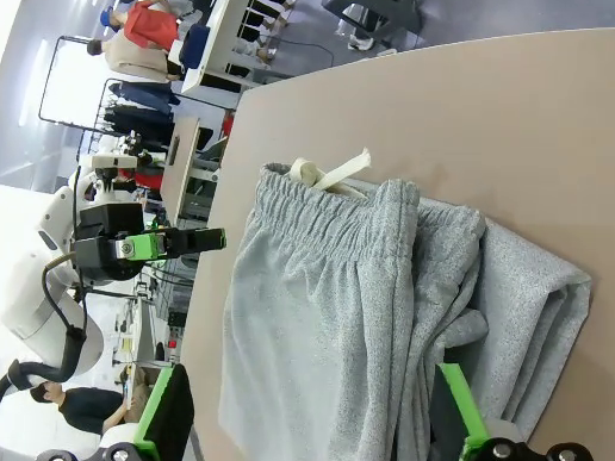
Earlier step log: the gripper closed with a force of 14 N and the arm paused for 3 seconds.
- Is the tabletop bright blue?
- No, it's tan.
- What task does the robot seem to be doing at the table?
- Folding clothing
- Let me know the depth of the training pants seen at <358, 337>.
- 198 mm
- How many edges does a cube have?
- Twelve edges
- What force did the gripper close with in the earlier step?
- The gripper closed with a force of 14 N.
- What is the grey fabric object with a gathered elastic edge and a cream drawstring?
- It is a pair of grey drawstring pants.
